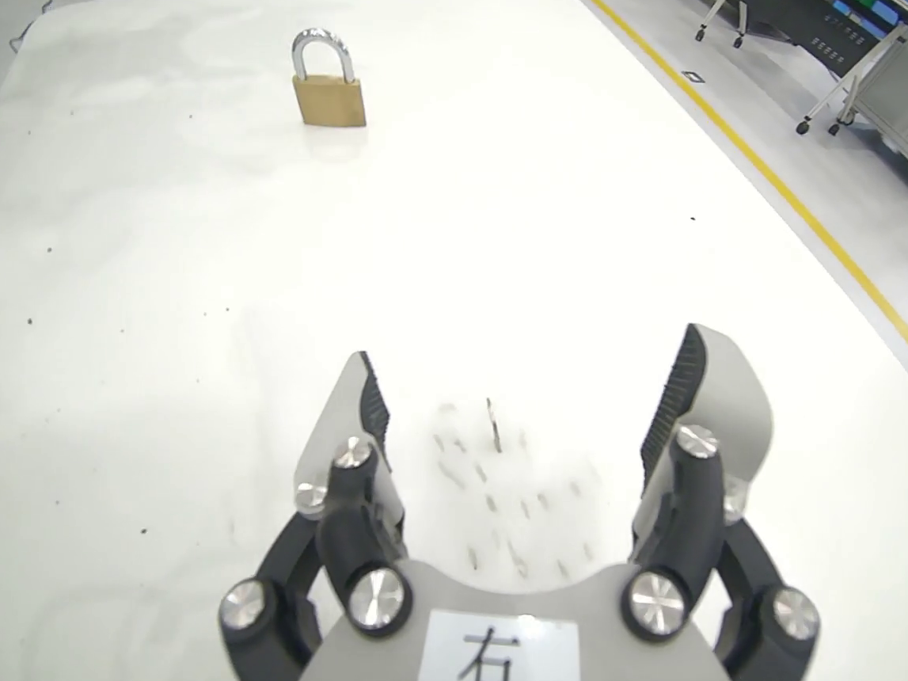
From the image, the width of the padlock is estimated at 44 mm.
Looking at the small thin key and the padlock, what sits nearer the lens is the small thin key.
